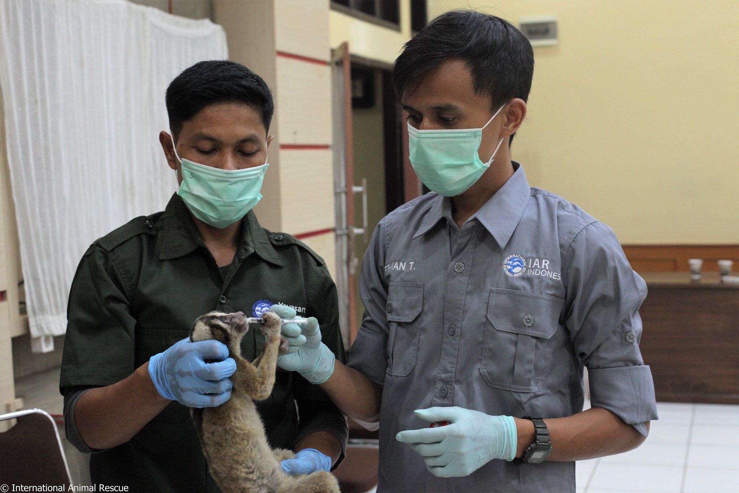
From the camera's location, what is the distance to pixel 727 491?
3.75 meters

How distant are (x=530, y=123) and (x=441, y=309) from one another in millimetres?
5809

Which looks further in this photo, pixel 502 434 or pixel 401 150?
pixel 401 150

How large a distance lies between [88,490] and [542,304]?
1222 mm

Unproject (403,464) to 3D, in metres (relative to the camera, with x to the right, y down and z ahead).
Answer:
(0.07, 0.46, 1.43)

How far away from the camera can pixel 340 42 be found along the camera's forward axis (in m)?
5.49

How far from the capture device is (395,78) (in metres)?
1.42

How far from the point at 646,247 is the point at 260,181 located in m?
5.77

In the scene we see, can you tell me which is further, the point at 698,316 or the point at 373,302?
the point at 698,316

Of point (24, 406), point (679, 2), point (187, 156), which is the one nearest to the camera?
point (187, 156)

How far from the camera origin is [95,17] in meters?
2.80

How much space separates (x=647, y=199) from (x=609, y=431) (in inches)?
226

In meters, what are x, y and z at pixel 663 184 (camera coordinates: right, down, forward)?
(2.81, -0.59, 6.48)

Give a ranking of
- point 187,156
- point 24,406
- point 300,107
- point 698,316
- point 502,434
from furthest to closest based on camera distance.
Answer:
point 698,316 > point 300,107 > point 24,406 > point 187,156 > point 502,434

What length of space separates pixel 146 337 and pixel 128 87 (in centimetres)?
189

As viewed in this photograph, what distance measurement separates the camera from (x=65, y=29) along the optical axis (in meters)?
2.64

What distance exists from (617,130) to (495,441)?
19.5 ft

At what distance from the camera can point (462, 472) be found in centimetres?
127

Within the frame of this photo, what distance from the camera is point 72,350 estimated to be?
134cm

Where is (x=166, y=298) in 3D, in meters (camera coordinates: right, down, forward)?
(-0.42, 0.11, 1.42)

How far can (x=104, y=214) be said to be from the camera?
2846mm

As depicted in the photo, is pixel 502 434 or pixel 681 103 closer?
pixel 502 434

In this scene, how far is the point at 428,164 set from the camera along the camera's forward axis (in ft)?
4.65
